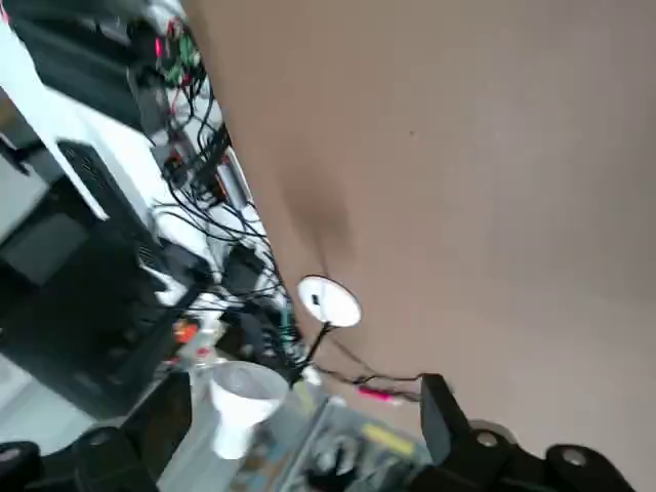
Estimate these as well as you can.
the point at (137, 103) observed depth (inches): 23.2
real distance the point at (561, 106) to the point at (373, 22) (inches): 7.5
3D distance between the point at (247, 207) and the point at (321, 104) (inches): 11.4
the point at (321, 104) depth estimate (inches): 19.1
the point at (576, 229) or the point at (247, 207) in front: point at (576, 229)
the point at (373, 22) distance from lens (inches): 15.1
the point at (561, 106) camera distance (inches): 13.9
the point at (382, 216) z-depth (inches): 22.3
